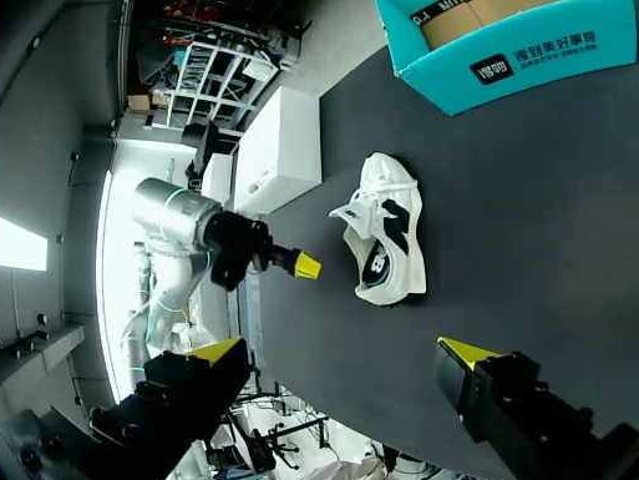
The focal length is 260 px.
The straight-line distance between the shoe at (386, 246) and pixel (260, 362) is 0.934 m.
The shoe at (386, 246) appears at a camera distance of 0.409 m.
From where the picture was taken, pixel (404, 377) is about 0.448 m away.
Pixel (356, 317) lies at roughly 0.574 m from the camera.
